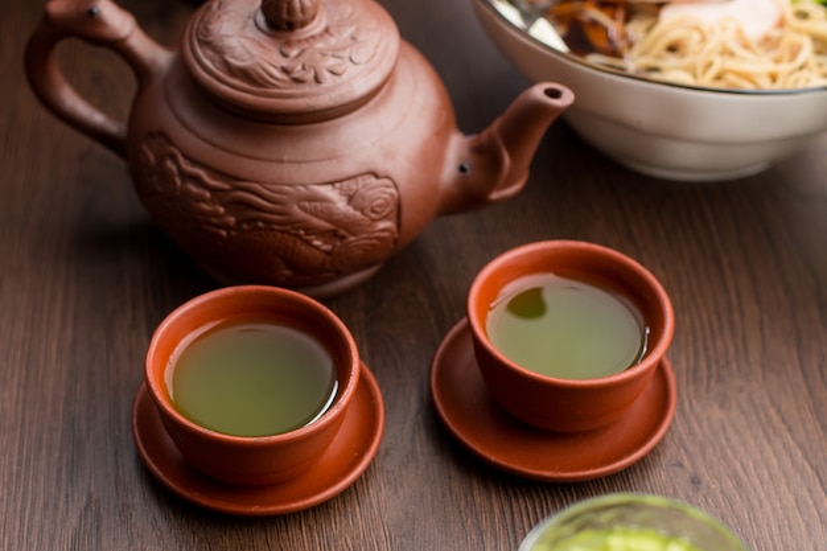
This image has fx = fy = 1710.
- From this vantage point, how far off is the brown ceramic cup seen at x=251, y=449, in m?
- 0.563 m
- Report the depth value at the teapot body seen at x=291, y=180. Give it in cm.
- 61.6 cm
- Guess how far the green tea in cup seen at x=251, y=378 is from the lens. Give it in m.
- 0.595 m
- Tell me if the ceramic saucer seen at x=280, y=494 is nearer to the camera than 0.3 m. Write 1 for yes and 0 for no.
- 0
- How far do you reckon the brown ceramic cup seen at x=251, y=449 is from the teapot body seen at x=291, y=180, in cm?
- 10.7 cm
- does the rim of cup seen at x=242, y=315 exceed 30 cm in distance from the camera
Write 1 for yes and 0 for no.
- 1
